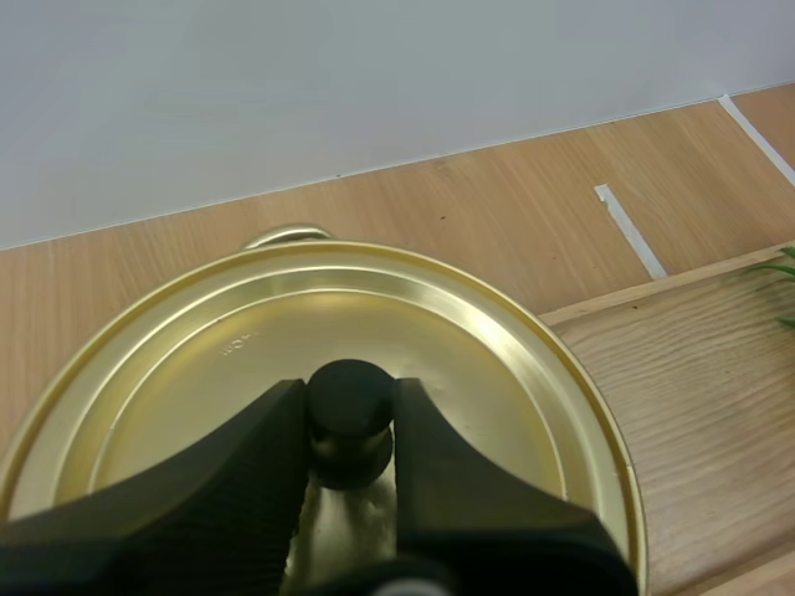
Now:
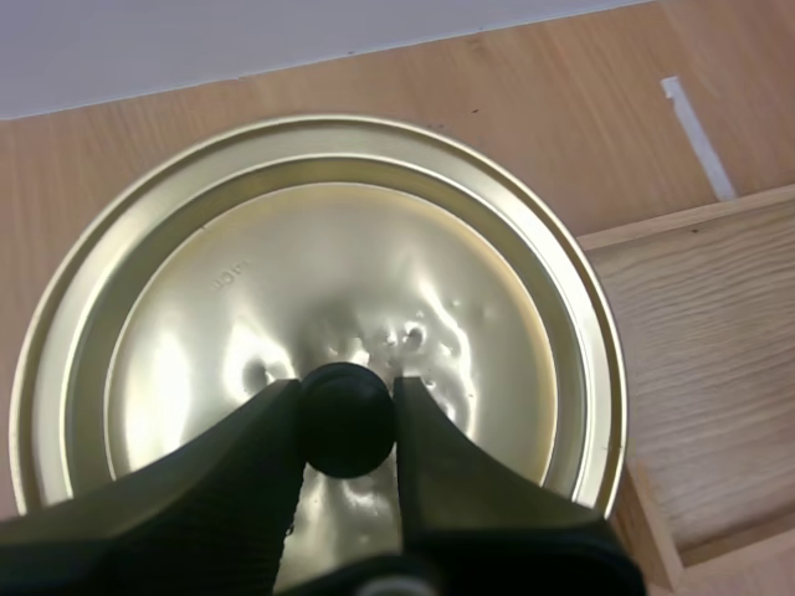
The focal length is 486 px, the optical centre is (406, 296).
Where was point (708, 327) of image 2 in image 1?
[657, 388]
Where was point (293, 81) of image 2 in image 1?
[290, 200]
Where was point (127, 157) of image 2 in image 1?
[148, 265]
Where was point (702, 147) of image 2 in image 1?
[635, 238]
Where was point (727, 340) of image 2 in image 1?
[675, 400]
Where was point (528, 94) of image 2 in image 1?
[486, 203]
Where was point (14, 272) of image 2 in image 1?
[44, 367]
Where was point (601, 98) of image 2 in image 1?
[547, 203]
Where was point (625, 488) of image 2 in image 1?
hidden
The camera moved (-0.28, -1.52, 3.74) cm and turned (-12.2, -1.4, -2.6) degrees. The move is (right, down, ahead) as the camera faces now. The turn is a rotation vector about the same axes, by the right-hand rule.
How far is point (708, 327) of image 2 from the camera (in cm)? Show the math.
Match in image 1: (657, 388)
Lens distortion: small
With the camera's turn undone = (657, 388) rotated by (12.2, 1.4, 2.6) degrees = (665, 295)
Parallax in x = 665 - 708 = -43 px
Pixels from centre = 665 - 406 = 259 px
Depth = (focal length * move right - pixels from centre * move ahead) / parallax = (486 * (-0.28) - 259 * 3.74) / (-43) = (-136.08 - 968.66) / (-43) = -1104.74 / (-43) = 25.7 cm
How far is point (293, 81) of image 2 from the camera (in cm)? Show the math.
Match in image 1: (290, 200)
Lens distortion: small
With the camera's turn undone = (290, 200) rotated by (12.2, 1.4, 2.6) degrees = (302, 81)
Parallax in x = 302 - 293 = 9 px, too small to triangulate
Estimated depth: about 27.8 cm
